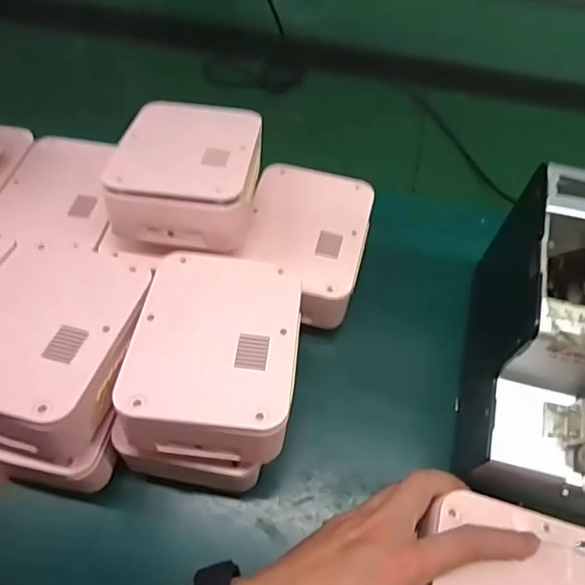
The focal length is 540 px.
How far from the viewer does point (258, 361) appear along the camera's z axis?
0.317 m

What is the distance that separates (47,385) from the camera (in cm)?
29.4

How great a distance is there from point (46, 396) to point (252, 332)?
0.120m

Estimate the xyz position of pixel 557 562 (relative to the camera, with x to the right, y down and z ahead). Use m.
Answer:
(0.156, 0.159, 0.316)

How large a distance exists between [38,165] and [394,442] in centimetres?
37.5

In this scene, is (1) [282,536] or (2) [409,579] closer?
(2) [409,579]

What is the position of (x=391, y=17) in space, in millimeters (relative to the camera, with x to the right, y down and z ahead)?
(152, -421, 820)

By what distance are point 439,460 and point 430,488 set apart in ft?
0.197

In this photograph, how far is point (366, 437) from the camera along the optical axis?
1.307 feet

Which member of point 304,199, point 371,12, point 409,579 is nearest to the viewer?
point 409,579

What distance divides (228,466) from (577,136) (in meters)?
0.679

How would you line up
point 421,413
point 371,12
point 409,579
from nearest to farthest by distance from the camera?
point 409,579 < point 421,413 < point 371,12

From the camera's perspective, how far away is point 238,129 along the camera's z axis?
0.412m

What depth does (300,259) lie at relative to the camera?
408 millimetres

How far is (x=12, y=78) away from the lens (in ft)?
1.564

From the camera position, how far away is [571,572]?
1.037ft

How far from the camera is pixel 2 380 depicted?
290mm

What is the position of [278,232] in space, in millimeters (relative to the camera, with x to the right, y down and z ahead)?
(-11, -48, 423)

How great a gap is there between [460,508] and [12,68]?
1.669 ft

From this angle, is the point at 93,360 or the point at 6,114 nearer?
the point at 93,360

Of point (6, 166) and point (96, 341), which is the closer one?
point (96, 341)

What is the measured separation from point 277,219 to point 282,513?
0.221 meters

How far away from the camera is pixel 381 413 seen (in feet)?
1.324
